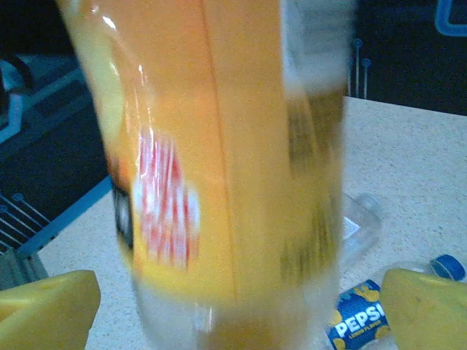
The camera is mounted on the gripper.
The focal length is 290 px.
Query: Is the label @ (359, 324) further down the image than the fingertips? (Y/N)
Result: Y.
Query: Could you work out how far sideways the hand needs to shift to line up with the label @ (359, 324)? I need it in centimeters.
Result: Seen from the wrist camera, the label @ (359, 324) is offset from the fingertips by 12.7 cm to the right.
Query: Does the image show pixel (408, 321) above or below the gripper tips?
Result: In the image, pixel (408, 321) is below the gripper tips.
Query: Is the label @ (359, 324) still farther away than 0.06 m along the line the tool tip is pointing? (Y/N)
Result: Y
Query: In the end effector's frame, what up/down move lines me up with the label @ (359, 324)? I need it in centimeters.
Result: The up/down offset of the label @ (359, 324) from the tool axis, in the gripper's own frame, is 19.3 cm down.
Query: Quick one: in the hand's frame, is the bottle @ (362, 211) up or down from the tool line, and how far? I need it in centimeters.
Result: The gripper's vertical error to the bottle @ (362, 211), expressed in its own frame, is 14.0 cm down.
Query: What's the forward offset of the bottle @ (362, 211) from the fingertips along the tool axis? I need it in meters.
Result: For the fingertips to be even with the bottle @ (362, 211), the arm must advance 0.260 m.
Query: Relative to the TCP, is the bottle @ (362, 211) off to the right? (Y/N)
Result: Y
